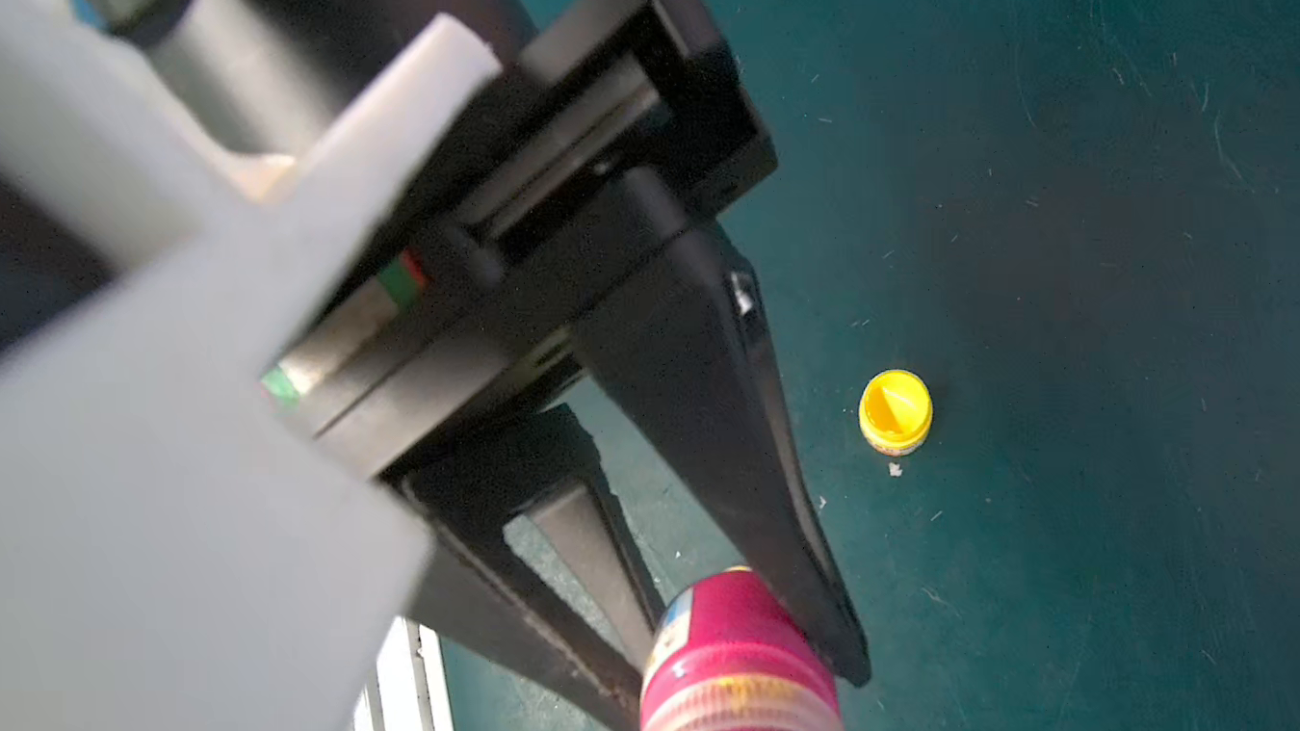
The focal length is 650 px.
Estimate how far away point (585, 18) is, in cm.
8.1
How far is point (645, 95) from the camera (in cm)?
8.7
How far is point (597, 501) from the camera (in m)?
0.144
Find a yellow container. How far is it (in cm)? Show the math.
Pixel: (895, 404)
Edges: (860, 403), (932, 421)
Apparent span = √((932 - 860)² + (421 - 403)²) = 74 px
Real span ≈ 3.3 cm
Depth = focal length × real span / apparent span = 650 × 3.3 / 74 = 29.0 cm
